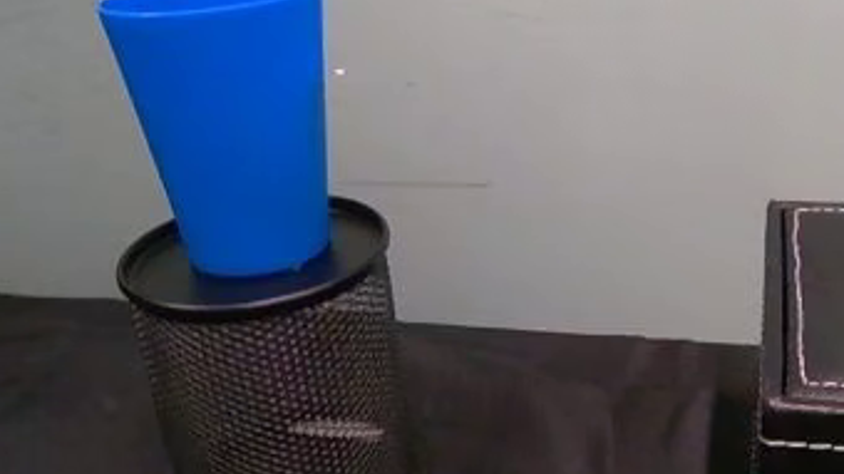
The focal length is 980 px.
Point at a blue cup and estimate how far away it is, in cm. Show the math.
Position in the image: (217, 53)
Opposite edges: (141, 128), (325, 122)
Apparent span = √((325 - 141)² + (128 - 122)²) = 184 px
Real span ≈ 5.1 cm
Distance = focal length × real span / apparent span = 980 × 5.1 / 184 = 27.2 cm
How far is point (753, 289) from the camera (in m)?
0.744
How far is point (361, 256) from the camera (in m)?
0.296
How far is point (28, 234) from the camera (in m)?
0.852
